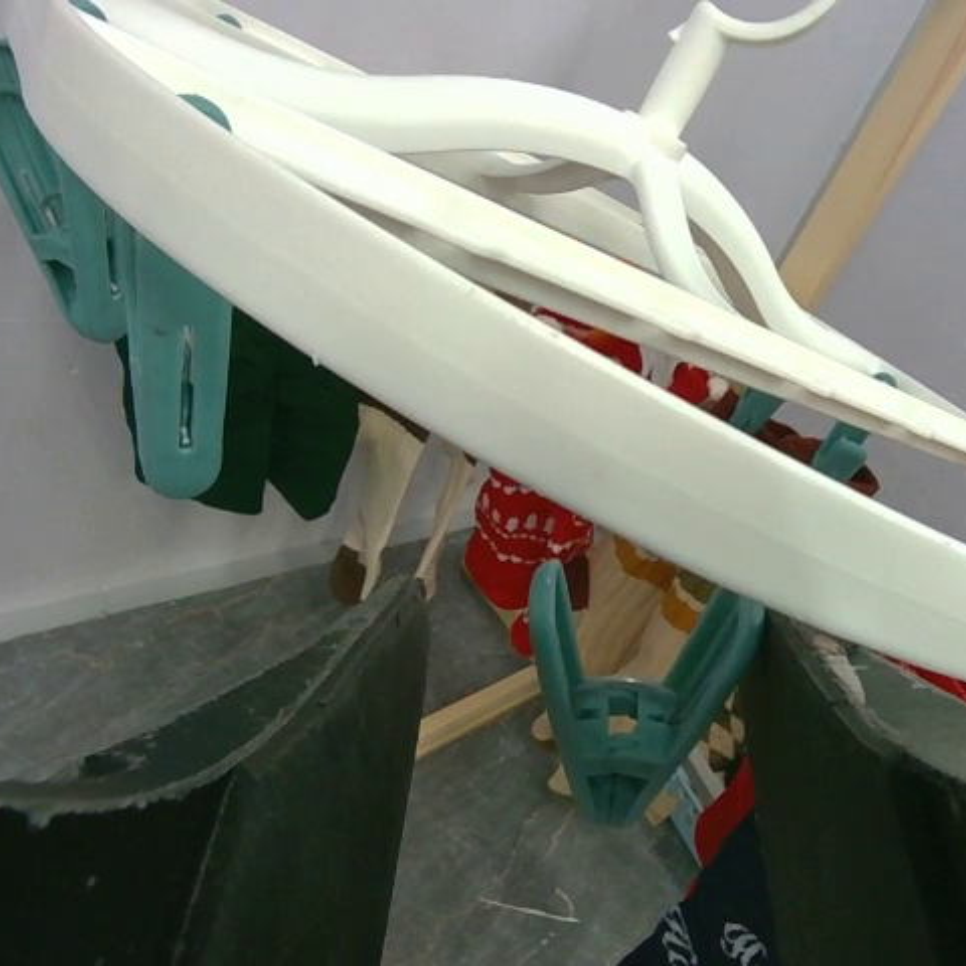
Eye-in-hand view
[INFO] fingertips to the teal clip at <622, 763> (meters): 0.030
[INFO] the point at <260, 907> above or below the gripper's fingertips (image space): below
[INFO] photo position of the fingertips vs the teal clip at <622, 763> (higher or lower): higher
